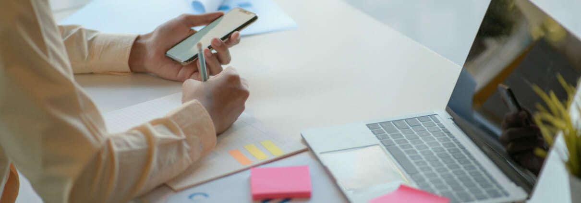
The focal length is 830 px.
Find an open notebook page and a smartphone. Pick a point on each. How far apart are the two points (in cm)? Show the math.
Open notebook page: pixel (227, 147), depth ≈ 108.5 cm
Smartphone: pixel (210, 33), depth ≈ 132.9 cm
Offset across the image ≈ 17.6 cm
Depth offset = 132.9 - 108.5 = 24.4 cm
Straight-line distance = sqrt(offset across the image^2 + depth offset^2) = sqrt(17.6^2 + 24.4^2) = 30.1 cm
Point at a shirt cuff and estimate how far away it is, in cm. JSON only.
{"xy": [196, 125], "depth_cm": 106.0}
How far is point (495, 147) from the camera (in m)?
1.042
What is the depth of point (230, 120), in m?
1.118
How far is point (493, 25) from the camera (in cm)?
106.7
